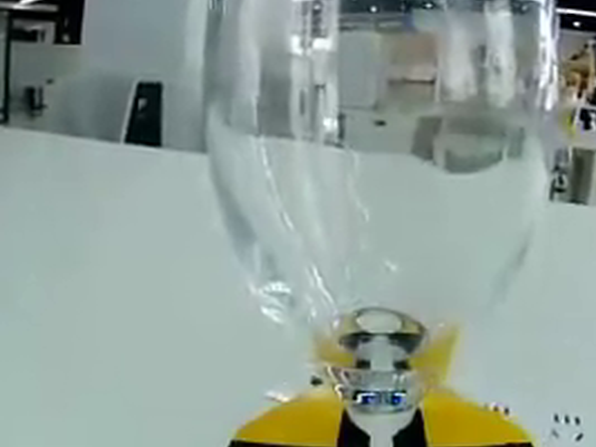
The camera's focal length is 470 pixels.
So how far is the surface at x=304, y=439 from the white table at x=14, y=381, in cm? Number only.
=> 27.0
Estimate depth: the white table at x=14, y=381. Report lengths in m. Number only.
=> 0.263
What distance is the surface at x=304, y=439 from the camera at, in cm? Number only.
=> 8.6
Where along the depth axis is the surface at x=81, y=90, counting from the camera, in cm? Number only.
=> 170.3
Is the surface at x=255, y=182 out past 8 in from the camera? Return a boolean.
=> false
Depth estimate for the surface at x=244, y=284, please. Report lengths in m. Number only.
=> 0.440
